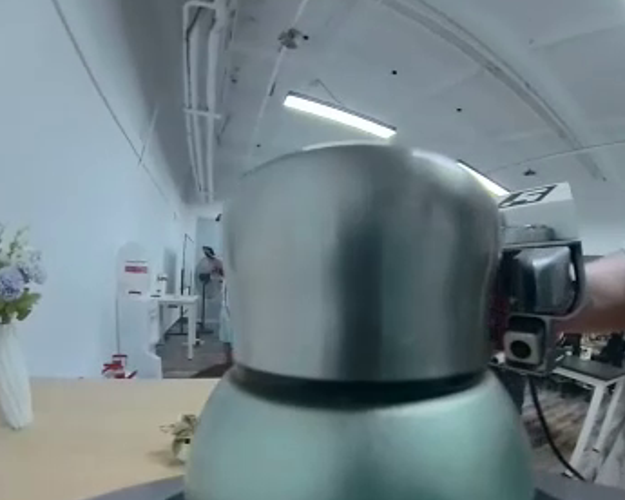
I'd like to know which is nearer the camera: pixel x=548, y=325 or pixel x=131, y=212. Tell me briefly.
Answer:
Pretty sure it's pixel x=548, y=325.
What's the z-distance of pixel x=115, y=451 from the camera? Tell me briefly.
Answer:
Estimated at 37 centimeters.
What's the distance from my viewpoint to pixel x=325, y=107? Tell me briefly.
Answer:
Its depth is about 311 centimeters.
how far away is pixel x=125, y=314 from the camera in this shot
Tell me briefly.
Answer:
That's 239 centimeters.
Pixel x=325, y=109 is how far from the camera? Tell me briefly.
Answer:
Depth: 313 centimeters.
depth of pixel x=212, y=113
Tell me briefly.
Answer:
It's 320 centimeters away.
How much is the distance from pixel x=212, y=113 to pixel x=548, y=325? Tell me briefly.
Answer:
372 centimeters or so.
